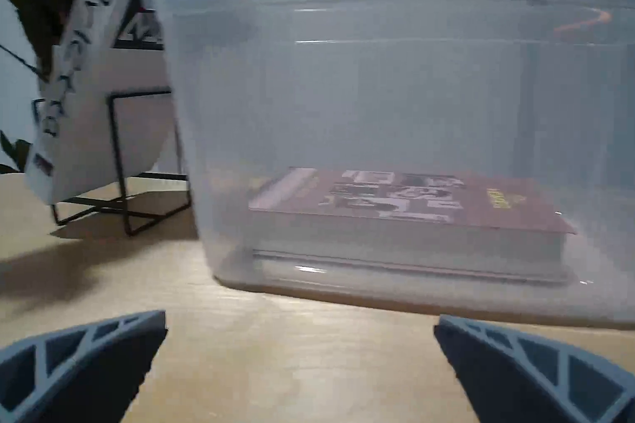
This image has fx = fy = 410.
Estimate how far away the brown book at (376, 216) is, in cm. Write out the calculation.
Physical size ≈ 20.8 cm
Edges: (248, 206), (573, 232)
Apparent size = √((573 − 248)² + (232 − 206)²) = 326 px
Distance = focal length × physical size ÷ apparent size = 410 × 20.8 ÷ 326 = 26.2 cm
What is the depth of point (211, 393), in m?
0.201
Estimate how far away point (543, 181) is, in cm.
23.2
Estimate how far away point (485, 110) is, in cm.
22.3
